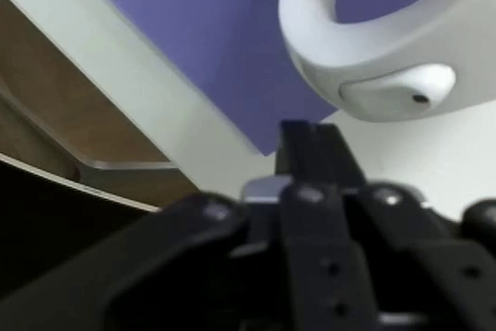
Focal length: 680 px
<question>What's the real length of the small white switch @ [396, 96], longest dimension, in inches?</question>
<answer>1.5 inches</answer>
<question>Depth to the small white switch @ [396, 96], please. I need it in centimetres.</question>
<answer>21.8 centimetres</answer>
